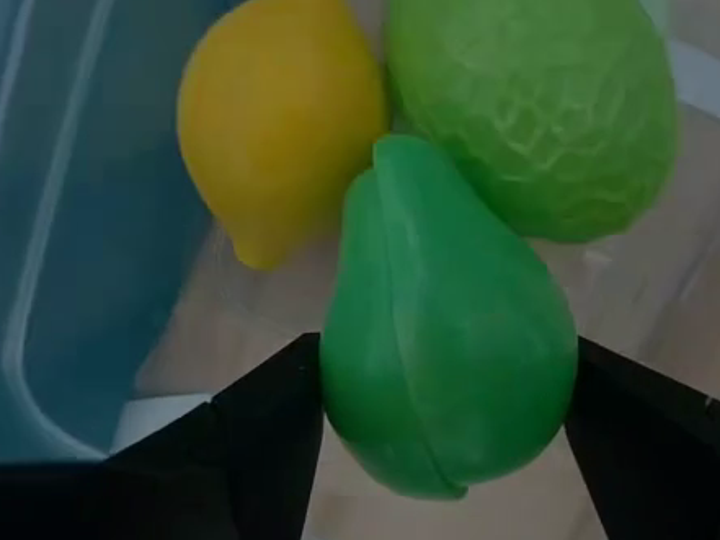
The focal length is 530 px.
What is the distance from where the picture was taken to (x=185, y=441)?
6.4 cm

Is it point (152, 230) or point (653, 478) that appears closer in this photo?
point (653, 478)

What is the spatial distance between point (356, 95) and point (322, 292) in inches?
2.53

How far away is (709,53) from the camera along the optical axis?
126 mm

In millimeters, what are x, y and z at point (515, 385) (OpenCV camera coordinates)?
(24, 18, 80)

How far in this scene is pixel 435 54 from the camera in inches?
3.59

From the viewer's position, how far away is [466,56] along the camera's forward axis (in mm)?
88

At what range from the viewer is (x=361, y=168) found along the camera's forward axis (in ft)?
0.338

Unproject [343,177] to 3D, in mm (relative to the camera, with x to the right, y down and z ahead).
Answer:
(-3, -18, 103)

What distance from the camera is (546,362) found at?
0.082m

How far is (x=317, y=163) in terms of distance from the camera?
0.100 metres

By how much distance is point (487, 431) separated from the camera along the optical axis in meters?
0.081

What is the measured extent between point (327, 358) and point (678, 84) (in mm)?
114

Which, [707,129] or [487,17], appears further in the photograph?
[707,129]

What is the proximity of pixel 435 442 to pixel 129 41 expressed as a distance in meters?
0.120

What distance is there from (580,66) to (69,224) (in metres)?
0.128

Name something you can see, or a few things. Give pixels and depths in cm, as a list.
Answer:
- green pear-shaped toy (443, 341): 7.9 cm
- light green toy (537, 93): 8.4 cm
- yellow lemon toy (281, 113): 9.6 cm
